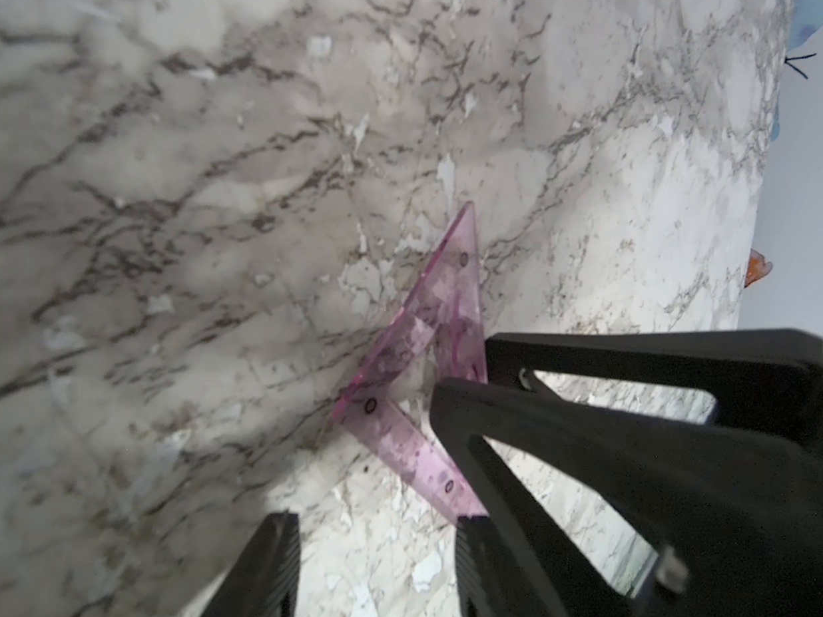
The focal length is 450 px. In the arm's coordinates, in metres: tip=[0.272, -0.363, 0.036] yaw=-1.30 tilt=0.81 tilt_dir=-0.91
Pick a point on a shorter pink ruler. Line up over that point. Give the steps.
Shorter pink ruler: pixel (439, 313)
Going straight down, the gripper lands at: (315, 487)
Gap right in the picture ≈ 0.044 m
Gap up in the picture ≈ 0.034 m
Picture right, in the arm's axes = (cos(yaw), sin(yaw)) = (cos(-1.30), sin(-1.30)) = (0.267, -0.964)
Picture up, in the arm's axes = (-sin(yaw), cos(yaw)) = (0.964, 0.267)
Move = gap right × picture right + gap up × picture up = 0.044 × (0.267, -0.964) + 0.034 × (0.964, 0.267) = (0.045, -0.033) m
New position = tip + move = (0.272, -0.363) + (0.045, -0.033) = (0.317, -0.396) m
Length of the move = √(0.045² + (-0.033)²) = 0.056 m
Lined up before moving (within 0.02 m)? 0.056 ≥ 0.02, so no
